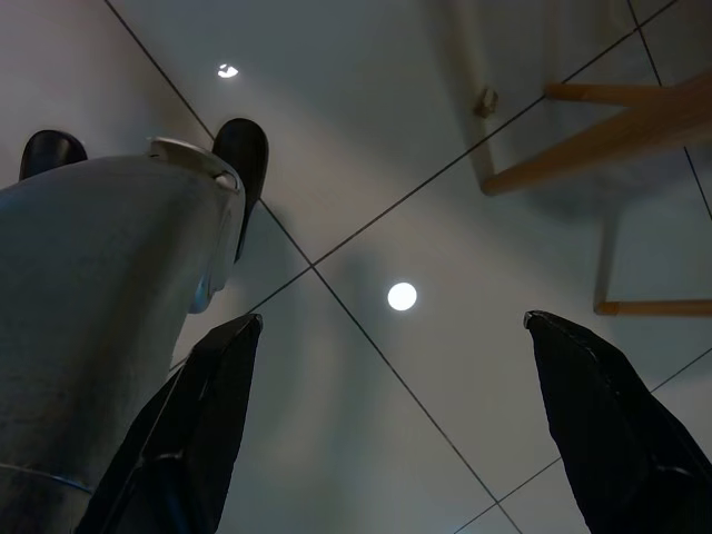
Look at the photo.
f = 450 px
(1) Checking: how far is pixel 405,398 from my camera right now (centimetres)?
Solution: The depth of pixel 405,398 is 77 centimetres.
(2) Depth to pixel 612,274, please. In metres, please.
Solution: Pixel 612,274 sits 0.78 metres from the camera.
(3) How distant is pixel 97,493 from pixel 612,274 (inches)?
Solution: Pixel 612,274 and pixel 97,493 sit about 34 inches from each other.
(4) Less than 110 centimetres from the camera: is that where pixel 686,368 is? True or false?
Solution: true
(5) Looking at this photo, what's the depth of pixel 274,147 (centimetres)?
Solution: Pixel 274,147 has a depth from the camera of 61 centimetres.
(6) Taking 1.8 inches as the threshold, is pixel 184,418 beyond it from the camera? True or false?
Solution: true
